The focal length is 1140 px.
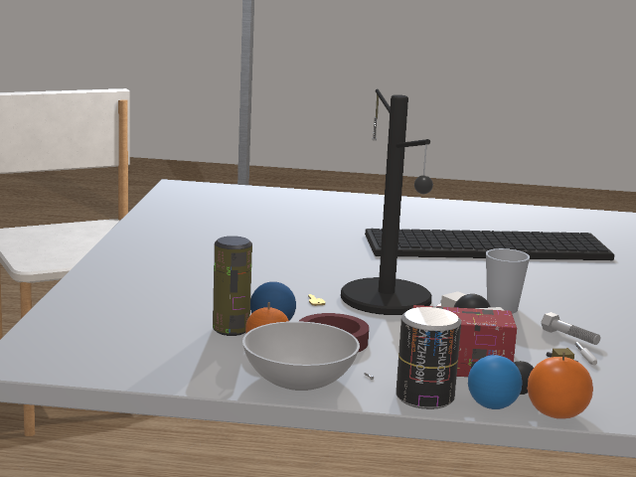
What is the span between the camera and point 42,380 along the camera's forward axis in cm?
143.7

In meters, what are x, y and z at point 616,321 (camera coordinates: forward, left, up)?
(1.742, -0.456, -0.127)

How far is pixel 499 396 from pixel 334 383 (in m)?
0.217

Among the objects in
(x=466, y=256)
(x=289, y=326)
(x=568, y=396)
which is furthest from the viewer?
(x=466, y=256)

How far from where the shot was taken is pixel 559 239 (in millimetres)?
2097

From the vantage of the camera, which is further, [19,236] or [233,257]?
[19,236]

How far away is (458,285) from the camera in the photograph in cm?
187.1

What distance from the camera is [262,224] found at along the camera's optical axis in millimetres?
2167

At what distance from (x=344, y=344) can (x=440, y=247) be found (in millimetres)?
564

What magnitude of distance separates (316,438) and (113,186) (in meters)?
2.829

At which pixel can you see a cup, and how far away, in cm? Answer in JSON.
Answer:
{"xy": [505, 277], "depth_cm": 172.7}

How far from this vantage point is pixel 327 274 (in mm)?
1893

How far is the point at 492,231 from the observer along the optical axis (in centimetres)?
213.3

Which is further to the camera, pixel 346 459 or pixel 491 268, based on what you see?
pixel 346 459

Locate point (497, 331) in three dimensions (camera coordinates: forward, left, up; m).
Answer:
(1.489, -0.234, -0.121)

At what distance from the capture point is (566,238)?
6.926 ft

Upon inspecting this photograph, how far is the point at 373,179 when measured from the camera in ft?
19.738

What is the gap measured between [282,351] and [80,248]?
1.706 meters
